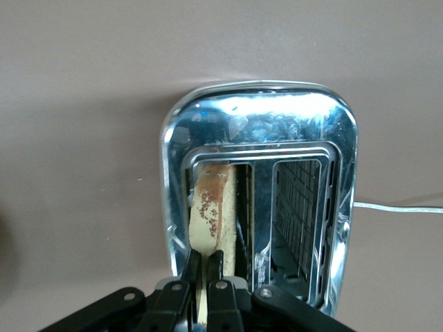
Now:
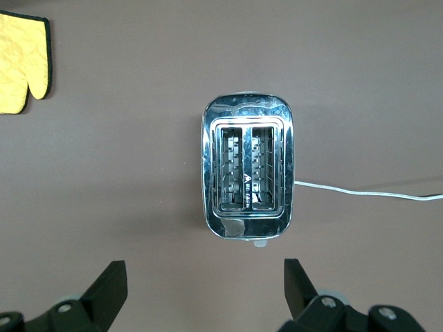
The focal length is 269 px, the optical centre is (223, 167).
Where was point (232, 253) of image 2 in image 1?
hidden
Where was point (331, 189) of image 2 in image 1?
[365, 206]
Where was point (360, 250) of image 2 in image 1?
[394, 279]
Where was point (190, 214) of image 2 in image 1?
[158, 251]
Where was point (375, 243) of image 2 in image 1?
[414, 270]
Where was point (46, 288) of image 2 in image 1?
out of view
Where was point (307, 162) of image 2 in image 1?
hidden
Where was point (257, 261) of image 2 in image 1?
hidden
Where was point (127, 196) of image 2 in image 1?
[54, 234]
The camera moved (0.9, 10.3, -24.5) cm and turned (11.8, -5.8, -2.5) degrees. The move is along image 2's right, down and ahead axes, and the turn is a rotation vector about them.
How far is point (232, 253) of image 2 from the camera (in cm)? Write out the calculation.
Same point in image 1: hidden, so can't triangulate
Estimated depth ~ 64.5 cm
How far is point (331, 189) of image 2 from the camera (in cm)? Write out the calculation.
Same point in image 1: (365, 206)
Lens distortion: small
Corrected for the turn = (365, 206) rotated by (-11.8, 5.8, 2.5) degrees = (408, 278)
Parallax in y = 278 - 189 = 89 px
Pixels from centre = 278 - 167 = 111 px
Depth = (focal length * move down - pixels from centre * move ahead) / parallax = (269 * 10.3 - 111 * (-24.5)) / 89 = (2770.7 - (-2719.5)) / 89 = 5490.2 / 89 = 61.7 cm
